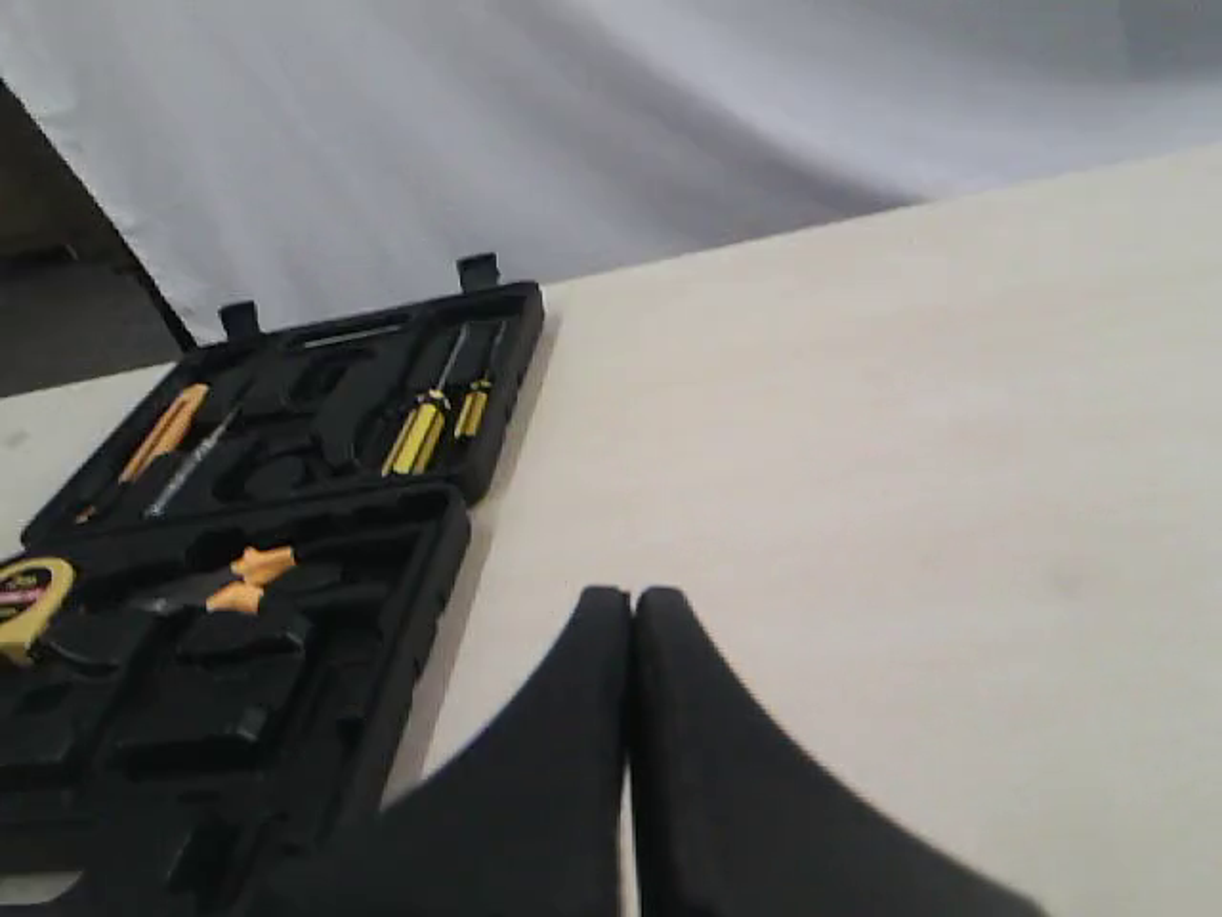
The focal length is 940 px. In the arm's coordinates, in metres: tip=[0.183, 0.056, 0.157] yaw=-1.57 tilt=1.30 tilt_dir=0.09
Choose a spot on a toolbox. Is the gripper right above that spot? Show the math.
Toolbox: at (455, 545)
Going straight down, the gripper lands: below the picture
Offset right in the picture ≈ -0.129 m
Offset up in the picture ≈ 0.246 m
Picture right, in the arm's axes = (cos(yaw), sin(yaw)) = (cos(-1.57), sin(-1.57)) = (0.001, -1.000)
Picture up, in the arm's axes = (-sin(yaw), cos(yaw)) = (1.000, 0.001)
Move = offset right * picture right + offset up * picture up = -0.129 * (0.001, -1.000) + 0.246 * (1.000, 0.001) = (0.246, 0.129) m
Target = tip + move = (0.183, 0.056) + (0.246, 0.129) = (0.429, 0.185) m
Length of the move = sqrt(0.246^2 + 0.129^2) = 0.278 m
Lined up (within 0.02 m)? 0.278 >= 0.02, so no
